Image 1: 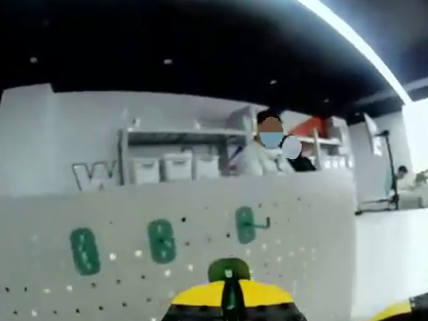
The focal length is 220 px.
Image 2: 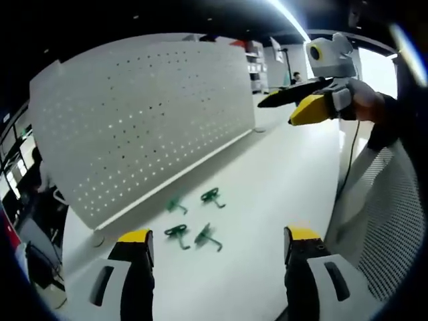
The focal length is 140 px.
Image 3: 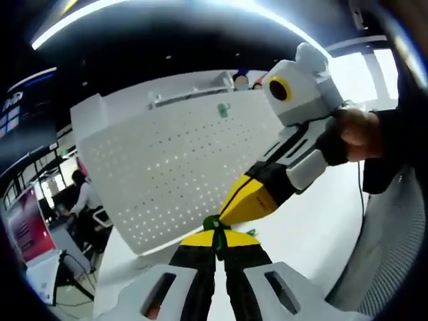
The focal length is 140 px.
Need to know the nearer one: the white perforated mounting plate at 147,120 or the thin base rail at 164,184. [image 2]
white perforated mounting plate
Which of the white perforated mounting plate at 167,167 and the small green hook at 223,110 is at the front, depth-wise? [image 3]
white perforated mounting plate
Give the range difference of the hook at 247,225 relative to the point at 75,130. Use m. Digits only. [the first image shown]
-1.990
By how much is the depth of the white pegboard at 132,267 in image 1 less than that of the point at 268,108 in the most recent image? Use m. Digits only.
0.326
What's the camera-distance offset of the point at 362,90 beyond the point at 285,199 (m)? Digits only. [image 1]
3.058
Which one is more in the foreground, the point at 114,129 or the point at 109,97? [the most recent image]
point at 114,129
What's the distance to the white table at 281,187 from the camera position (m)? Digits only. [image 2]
0.285
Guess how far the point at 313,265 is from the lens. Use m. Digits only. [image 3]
0.163
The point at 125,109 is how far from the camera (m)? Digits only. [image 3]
2.209
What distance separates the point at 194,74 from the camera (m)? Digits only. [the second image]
0.335
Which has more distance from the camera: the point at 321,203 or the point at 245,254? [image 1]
point at 321,203
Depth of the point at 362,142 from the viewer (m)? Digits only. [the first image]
4.247
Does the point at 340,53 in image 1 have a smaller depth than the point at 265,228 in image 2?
nope
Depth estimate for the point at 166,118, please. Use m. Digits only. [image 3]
0.342
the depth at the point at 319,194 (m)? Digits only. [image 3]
0.343
